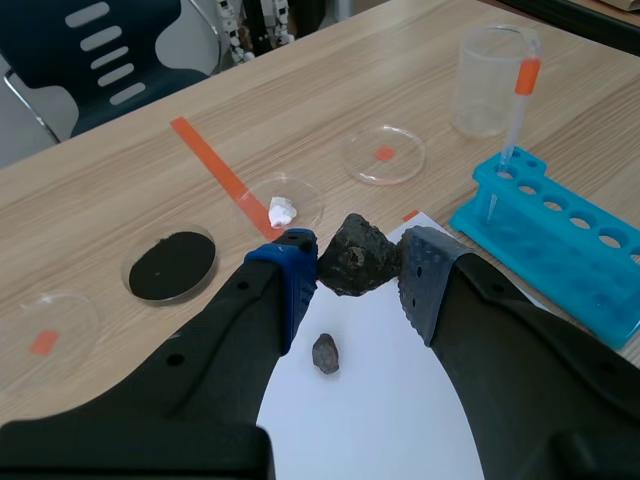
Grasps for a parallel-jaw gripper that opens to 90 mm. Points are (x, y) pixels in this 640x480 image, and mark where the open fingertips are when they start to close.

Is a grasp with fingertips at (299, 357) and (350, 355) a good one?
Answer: Yes

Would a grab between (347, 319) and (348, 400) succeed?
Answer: No

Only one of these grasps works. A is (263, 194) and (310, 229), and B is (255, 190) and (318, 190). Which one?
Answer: A

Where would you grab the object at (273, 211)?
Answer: [[259, 220], [306, 209]]

